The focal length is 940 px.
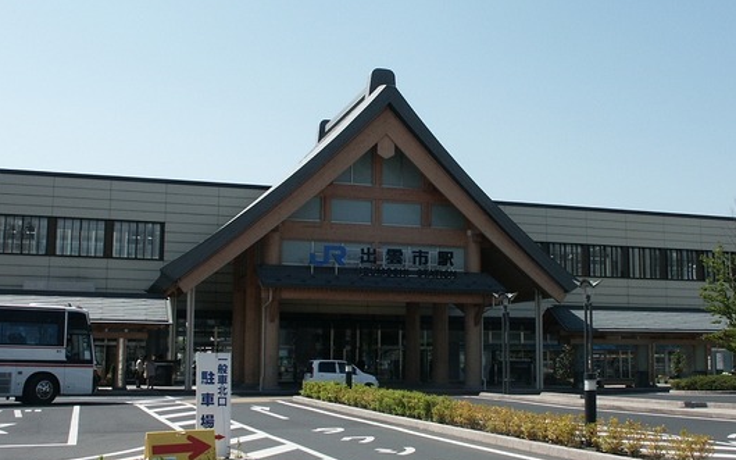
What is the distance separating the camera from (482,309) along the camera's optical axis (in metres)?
41.0

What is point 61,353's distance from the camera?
29081 millimetres

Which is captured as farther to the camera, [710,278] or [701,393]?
[710,278]

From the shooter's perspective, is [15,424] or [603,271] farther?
[603,271]

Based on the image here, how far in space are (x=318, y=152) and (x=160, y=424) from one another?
17.6 meters

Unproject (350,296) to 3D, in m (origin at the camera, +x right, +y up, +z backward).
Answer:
(-0.70, -2.72, -38.28)

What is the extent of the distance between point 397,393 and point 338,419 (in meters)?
1.90

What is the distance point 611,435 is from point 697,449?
1.70m

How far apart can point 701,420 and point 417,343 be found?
68.3ft

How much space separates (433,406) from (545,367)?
2777 cm

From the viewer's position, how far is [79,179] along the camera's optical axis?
143 feet

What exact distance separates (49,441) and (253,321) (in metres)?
21.2

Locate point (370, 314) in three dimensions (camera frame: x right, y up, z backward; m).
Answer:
(0.11, -4.21, -46.65)

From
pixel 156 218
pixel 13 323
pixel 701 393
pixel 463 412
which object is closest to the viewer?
pixel 463 412

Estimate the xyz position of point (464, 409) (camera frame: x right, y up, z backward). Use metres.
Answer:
(2.00, -3.71, -19.40)

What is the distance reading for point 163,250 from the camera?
4441cm

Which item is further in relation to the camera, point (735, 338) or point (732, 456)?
point (735, 338)

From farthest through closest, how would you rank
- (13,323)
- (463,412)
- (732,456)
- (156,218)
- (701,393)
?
(156,218) > (701,393) > (13,323) > (463,412) > (732,456)

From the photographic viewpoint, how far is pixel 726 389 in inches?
1461

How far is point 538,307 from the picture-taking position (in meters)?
42.2

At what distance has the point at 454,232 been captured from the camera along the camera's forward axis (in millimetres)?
41602

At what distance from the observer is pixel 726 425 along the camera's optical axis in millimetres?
22340

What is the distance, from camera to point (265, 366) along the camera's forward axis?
3758cm
